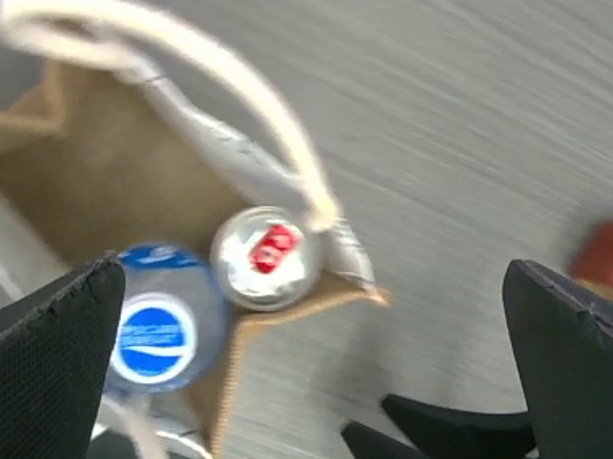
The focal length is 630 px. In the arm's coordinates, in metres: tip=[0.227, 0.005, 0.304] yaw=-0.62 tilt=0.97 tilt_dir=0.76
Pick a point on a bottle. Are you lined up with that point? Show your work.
Bottle: at (189, 305)
Where the gripper would land if lowered vertically: (233, 248)
Gap right in the image ≈ -0.024 m
Gap up in the image ≈ -0.022 m
Image right, in the arm's axes = (cos(yaw), sin(yaw)) = (cos(-0.62), sin(-0.62)) = (0.814, -0.581)
Image up, in the arm's axes = (-sin(yaw), cos(yaw)) = (0.581, 0.814)
Move = gap right · image right + gap up · image up = -0.024 · (0.814, -0.581) + (-0.022) · (0.581, 0.814) = (-0.032, -0.004) m
Target = tip + move = (0.227, 0.005) + (-0.032, -0.004) = (0.195, 0.001) m
Distance to move = √((-0.032)² + (-0.004)²) = 0.032 m
Lined up (within 0.02 m)? 0.032 ≥ 0.02, so no
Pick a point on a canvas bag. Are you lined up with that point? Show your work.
Canvas bag: at (102, 161)
Where the gripper would land if lowered vertically: (233, 248)
Gap right in the image ≈ -0.072 m
Gap up in the image ≈ 0.054 m
Image right, in the arm's axes = (cos(yaw), sin(yaw)) = (cos(-0.62), sin(-0.62)) = (0.814, -0.581)
Image up, in the arm's axes = (-sin(yaw), cos(yaw)) = (0.581, 0.814)
Move = gap right · image right + gap up · image up = -0.072 · (0.814, -0.581) + 0.054 · (0.581, 0.814) = (-0.027, 0.086) m
Target = tip + move = (0.227, 0.005) + (-0.027, 0.086) = (0.200, 0.091) m
Distance to move = √((-0.027)² + 0.086²) = 0.090 m
Lined up (within 0.02 m)? 0.090 ≥ 0.02, so no
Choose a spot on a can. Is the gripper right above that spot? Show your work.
Can: at (266, 258)
Where the gripper would land if lowered vertically: (233, 248)
Gap right in the image ≈ 0.016 m
Gap up in the image ≈ -0.005 m
Image right, in the arm's axes = (cos(yaw), sin(yaw)) = (cos(-0.62), sin(-0.62)) = (0.814, -0.581)
Image up, in the arm's axes = (-sin(yaw), cos(yaw)) = (0.581, 0.814)
Move = gap right · image right + gap up · image up = 0.016 · (0.814, -0.581) + (-0.005) · (0.581, 0.814) = (0.010, -0.013) m
Target = tip + move = (0.227, 0.005) + (0.010, -0.013) = (0.237, -0.008) m
Distance to move = √(0.010² + (-0.013)²) = 0.016 m
Lined up (within 0.02 m)? 0.016 < 0.02, so yes
